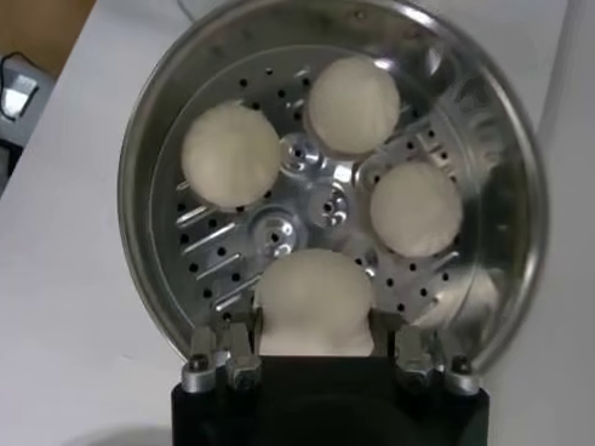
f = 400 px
In the depth comparison of the spot at pixel (349,412) and the spot at pixel (252,246), the closer one is the spot at pixel (349,412).
From the lens, the spot at pixel (182,84) is about 11 in away.
The spot at pixel (297,241) lies at roughly 13 in from the camera.
The estimated depth of the spot at pixel (554,352) from the camera is 20 in.
Weighing the spot at pixel (310,365) against the spot at pixel (69,22) for camera distance, the nearer is the spot at pixel (310,365).
distance from the spot at pixel (310,365) to the spot at pixel (554,352) is roughly 20 in
Straight-line distance, the spot at pixel (349,412) to the spot at pixel (182,84): 9 in.
